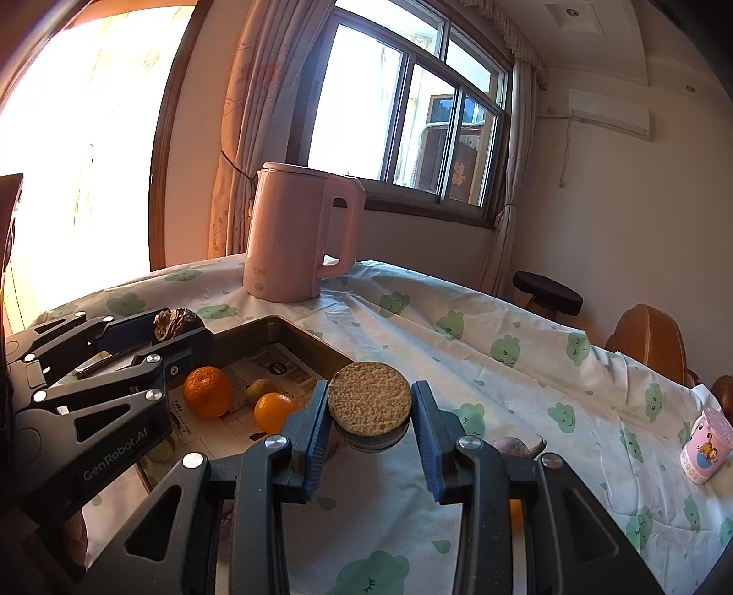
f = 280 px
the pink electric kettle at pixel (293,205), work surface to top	19.4 cm
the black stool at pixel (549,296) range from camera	166.4 cm
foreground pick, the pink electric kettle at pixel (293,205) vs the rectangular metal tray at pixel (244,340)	the rectangular metal tray
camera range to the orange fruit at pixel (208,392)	19.0 cm
